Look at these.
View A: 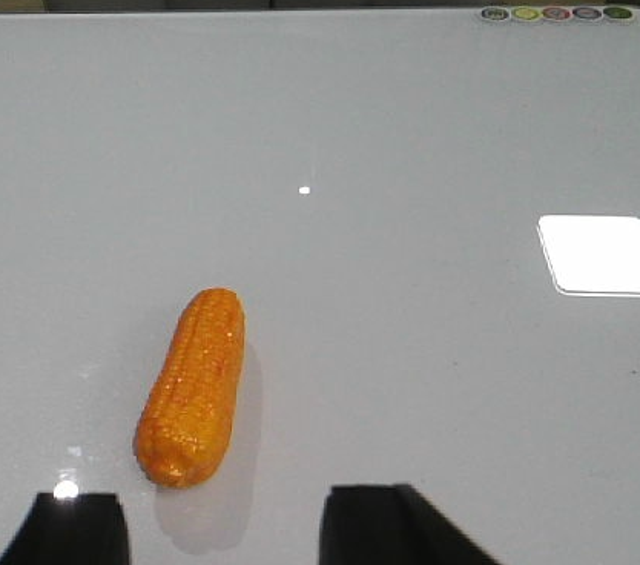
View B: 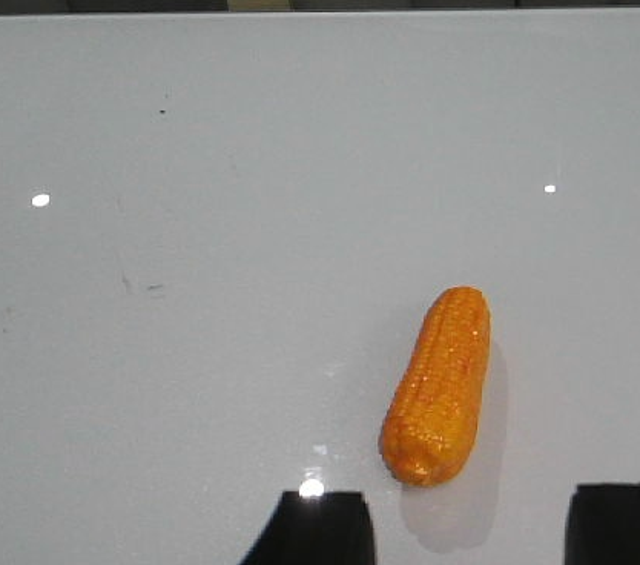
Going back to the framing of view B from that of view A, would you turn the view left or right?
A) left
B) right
A) left
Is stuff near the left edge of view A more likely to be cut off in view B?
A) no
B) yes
A) no
